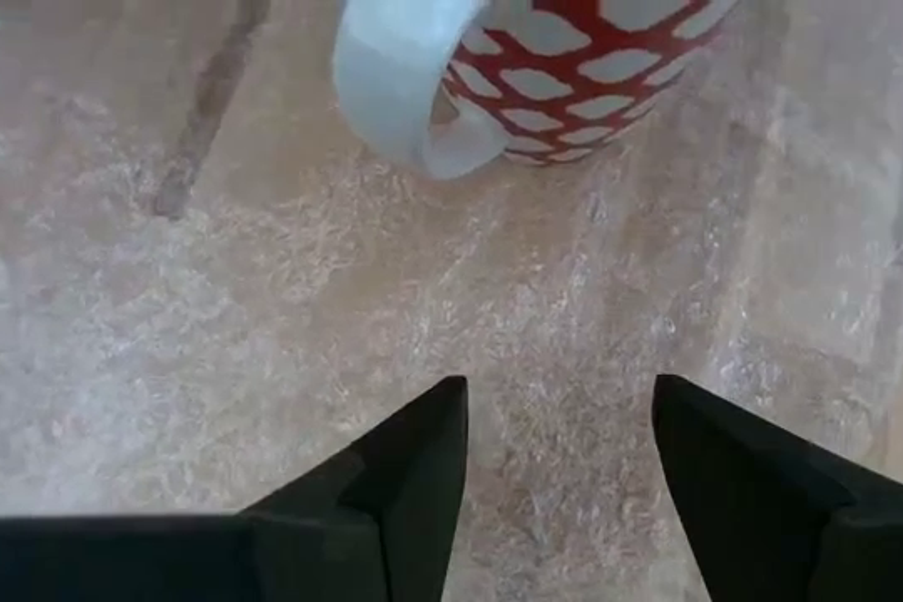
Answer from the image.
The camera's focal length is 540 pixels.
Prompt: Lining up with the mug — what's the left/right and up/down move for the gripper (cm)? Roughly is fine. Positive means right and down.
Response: (0, -6)

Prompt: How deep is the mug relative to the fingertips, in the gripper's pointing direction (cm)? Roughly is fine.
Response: 3

